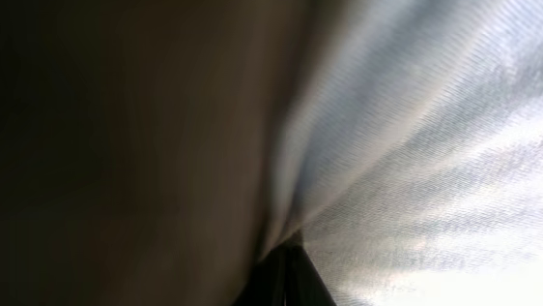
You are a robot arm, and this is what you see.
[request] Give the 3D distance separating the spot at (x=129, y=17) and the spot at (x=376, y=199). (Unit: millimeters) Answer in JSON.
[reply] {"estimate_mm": 83}
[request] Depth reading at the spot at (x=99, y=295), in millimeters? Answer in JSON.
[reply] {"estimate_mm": 117}
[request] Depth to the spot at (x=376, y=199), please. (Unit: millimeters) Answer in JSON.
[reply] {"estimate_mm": 93}
